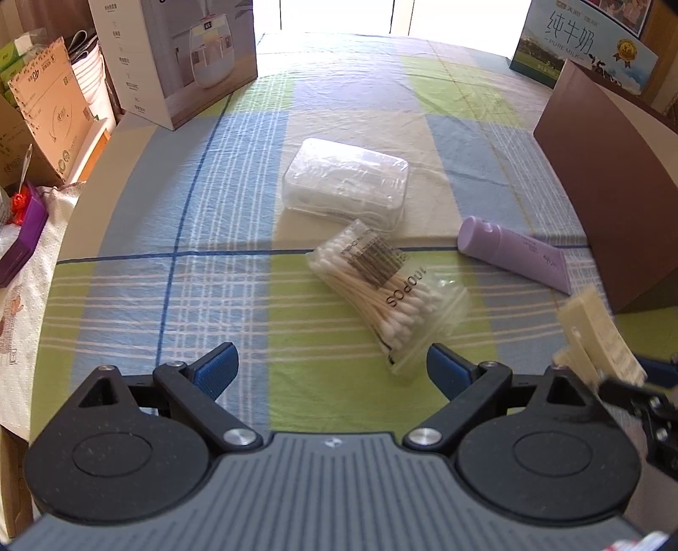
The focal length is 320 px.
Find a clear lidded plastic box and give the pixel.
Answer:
[345,182]

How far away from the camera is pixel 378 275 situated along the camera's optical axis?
180 mm

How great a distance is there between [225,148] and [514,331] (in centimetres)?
28.4

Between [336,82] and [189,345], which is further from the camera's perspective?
[336,82]

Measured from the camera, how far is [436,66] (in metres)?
0.386

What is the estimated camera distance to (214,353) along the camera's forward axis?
0.123m

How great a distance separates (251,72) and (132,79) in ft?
0.470

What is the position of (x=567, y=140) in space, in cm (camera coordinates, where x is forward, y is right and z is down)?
(25.2, 25.6, -14.1)

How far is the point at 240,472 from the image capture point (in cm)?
4.8

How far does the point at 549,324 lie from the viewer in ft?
0.643

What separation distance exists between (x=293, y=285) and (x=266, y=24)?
1.538 meters

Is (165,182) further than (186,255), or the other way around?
(165,182)

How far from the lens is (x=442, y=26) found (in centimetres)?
118.7

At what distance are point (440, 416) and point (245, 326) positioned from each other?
0.145m

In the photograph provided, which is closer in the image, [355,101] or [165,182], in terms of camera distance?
[165,182]

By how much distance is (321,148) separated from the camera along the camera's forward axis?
227mm

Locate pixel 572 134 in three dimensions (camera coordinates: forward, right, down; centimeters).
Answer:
(24.1, 25.6, -14.4)

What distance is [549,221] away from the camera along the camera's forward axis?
246mm
